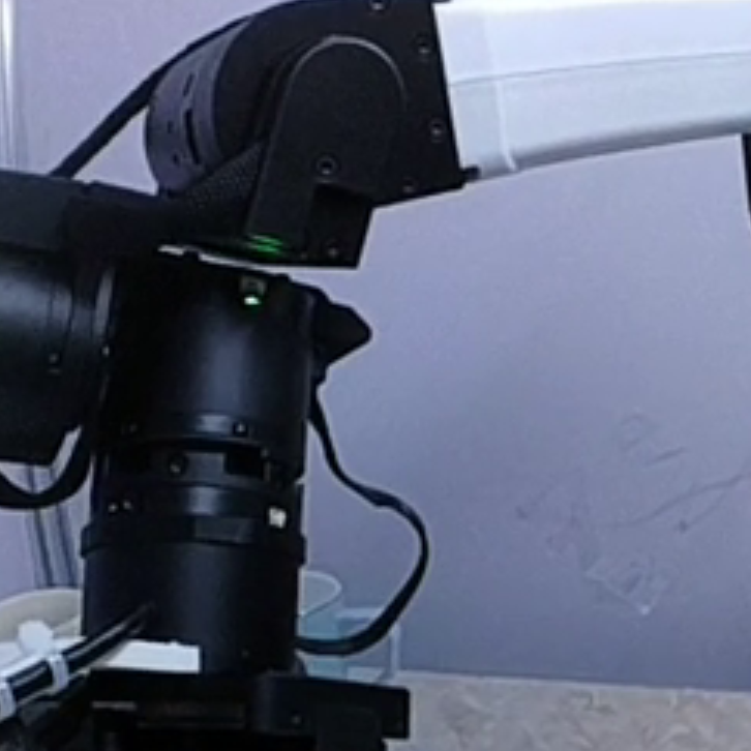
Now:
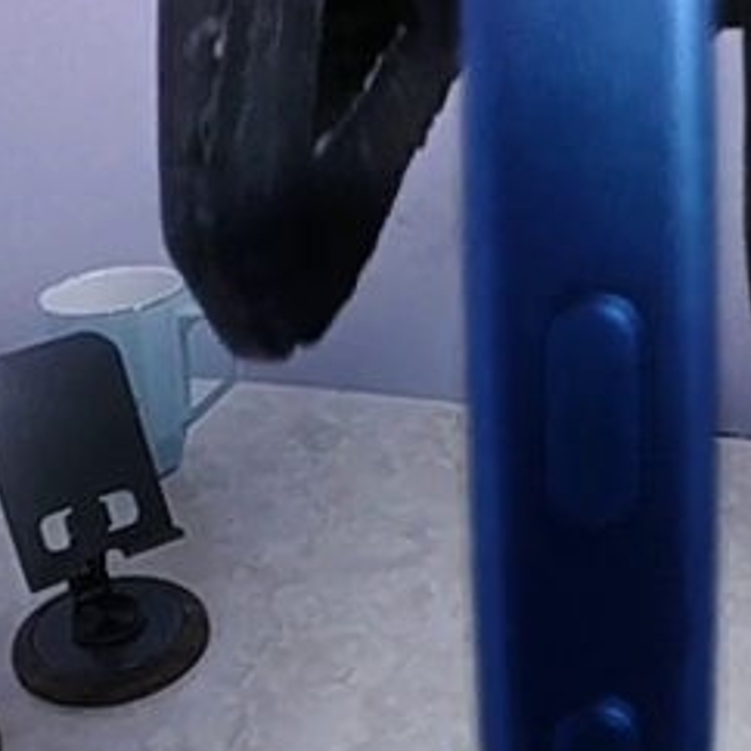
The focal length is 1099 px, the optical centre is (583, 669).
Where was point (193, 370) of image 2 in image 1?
[353, 661]
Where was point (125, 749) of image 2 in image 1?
out of view
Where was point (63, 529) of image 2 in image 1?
out of view
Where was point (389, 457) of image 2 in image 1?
[531, 738]
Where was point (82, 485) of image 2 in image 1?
out of view
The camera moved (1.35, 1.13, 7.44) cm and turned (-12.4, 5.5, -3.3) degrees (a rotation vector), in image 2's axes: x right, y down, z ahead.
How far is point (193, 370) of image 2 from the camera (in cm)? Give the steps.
Same point in image 1: (353, 661)
Lens distortion: too large to triangulate
Estimated depth: about 57.2 cm
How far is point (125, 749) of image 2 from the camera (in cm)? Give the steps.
Same point in image 1: out of view, so can't triangulate
Estimated depth: about 41.8 cm
